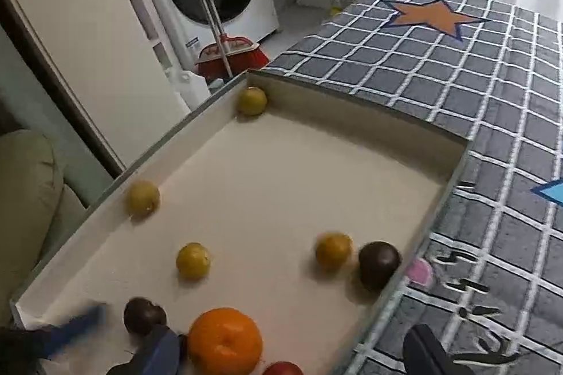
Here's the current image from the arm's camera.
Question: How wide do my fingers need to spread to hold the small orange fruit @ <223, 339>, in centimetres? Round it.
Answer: around 4 cm

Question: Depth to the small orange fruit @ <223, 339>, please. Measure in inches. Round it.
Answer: around 6 in

